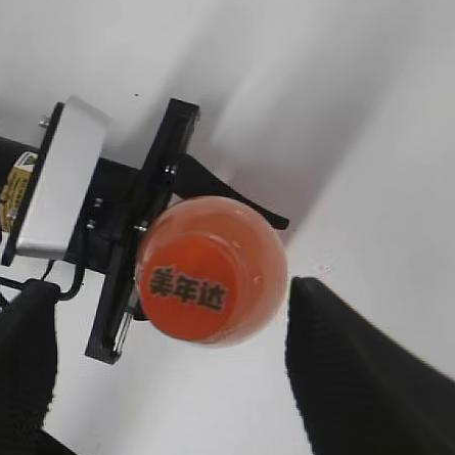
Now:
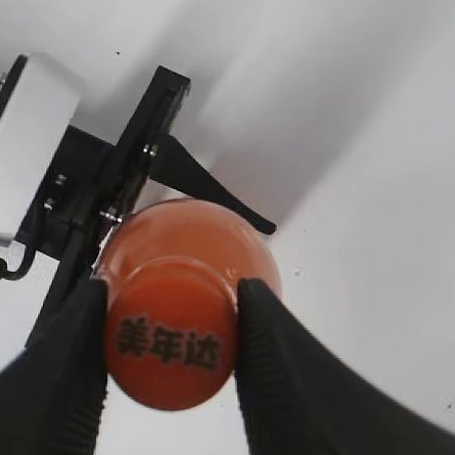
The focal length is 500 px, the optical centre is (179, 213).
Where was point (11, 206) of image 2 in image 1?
[62, 223]
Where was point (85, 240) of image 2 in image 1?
[124, 253]
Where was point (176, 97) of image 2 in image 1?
[188, 123]
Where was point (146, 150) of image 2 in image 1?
[167, 170]
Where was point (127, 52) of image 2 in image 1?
[144, 93]
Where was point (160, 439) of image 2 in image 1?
[214, 438]
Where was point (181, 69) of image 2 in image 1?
[191, 98]
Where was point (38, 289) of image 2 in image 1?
[88, 311]
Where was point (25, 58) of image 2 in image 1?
[62, 104]
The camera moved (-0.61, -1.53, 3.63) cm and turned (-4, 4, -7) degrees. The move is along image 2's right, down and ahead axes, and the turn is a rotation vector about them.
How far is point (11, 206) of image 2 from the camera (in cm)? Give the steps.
In image 1: (62, 223)
Lens distortion: small
Corrected for the turn = (62, 223) rotated by (4, -4, 7) degrees = (26, 171)
Parallax in y = 171 − 206 = -35 px
Pixels from centre = 171 − 213 = -42 px
Depth = (focal length × move down − pixels from centre × move ahead) / parallax = (500 × (-1.53) − (-42) × 3.63) / (-35) = (-765 − (-152.46)) / (-35) = -612.54 / (-35) = 17.5 cm
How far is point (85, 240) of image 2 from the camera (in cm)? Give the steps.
In image 1: (124, 253)
Lens distortion: small
Corrected for the turn = (124, 253) rotated by (4, -4, 7) degrees = (86, 209)
Parallax in y = 209 − 240 = -31 px
Pixels from centre = 209 − 213 = -4 px
Depth = (focal length × move down − pixels from centre × move ahead) / parallax = (500 × (-1.53) − (-4) × 3.63) / (-31) = (-765 − (-14.52)) / (-31) = -750.48 / (-31) = 24.2 cm
